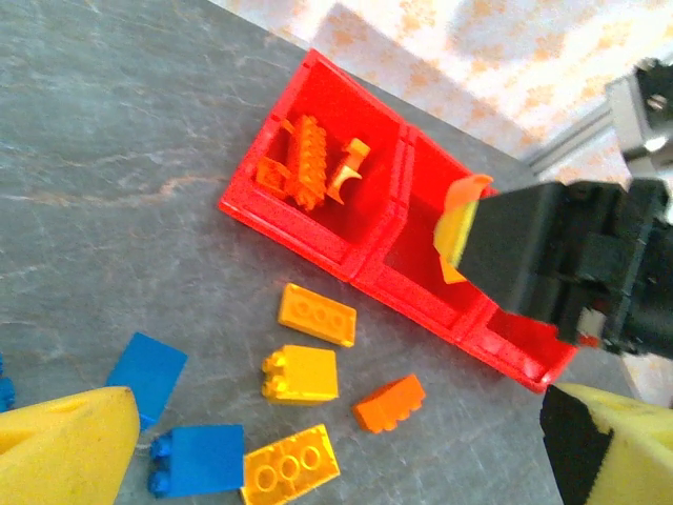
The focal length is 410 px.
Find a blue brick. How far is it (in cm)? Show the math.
Pixel: (148, 367)
Endpoints: (114, 367), (170, 395)
Span in pixels = √((170 - 114)² + (395 - 367)²) = 63 px
Real span ≈ 3.2 cm
Depth = focal length × real span / span in pixels = 410 × 3.2 / 63 = 20.8 cm
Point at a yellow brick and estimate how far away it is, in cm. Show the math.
Pixel: (300, 372)
Endpoints: (266, 375), (337, 375)
Span in pixels = 337 - 266 = 71 px
Real span ≈ 4.8 cm
Depth = focal length × real span / span in pixels = 410 × 4.8 / 71 = 27.7 cm
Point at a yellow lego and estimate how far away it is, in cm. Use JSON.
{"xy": [290, 467], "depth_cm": 24.9}
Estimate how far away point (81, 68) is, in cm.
32.3
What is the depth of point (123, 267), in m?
0.27
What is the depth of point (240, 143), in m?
0.38
